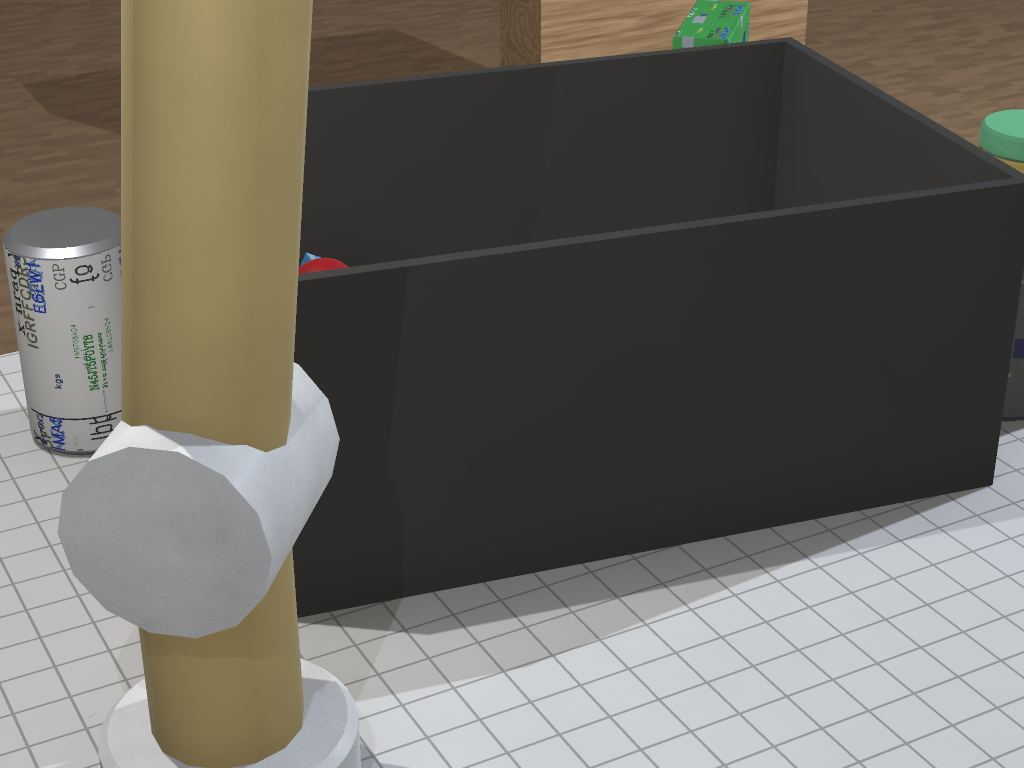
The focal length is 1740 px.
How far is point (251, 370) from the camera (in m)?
0.588
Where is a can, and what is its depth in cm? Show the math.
Position in the image: (68, 323)
Edges: (61, 208), (61, 452)
Size in pixels = 452 - 208 = 244 px
Physical size ≈ 13.2 cm
Distance = focal length * physical size / size in pixels = 1740 * 13.2 / 244 = 94.1 cm
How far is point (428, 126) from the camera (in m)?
0.996
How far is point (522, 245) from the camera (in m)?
0.767
